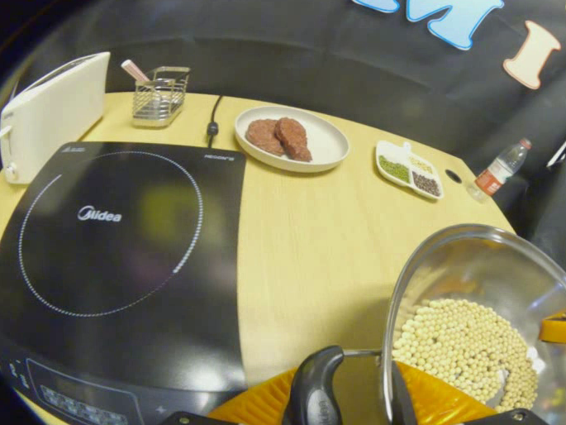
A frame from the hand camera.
the pot @ [486, 332] z-depth: 171 millimeters.
which farther the surface at [354, 186] vs the surface at [427, 87]: The surface at [427, 87].
the surface at [214, 314] distance to camera: 188 millimeters.
greater camera distance (the surface at [473, 54], the surface at [311, 198]): The surface at [473, 54].
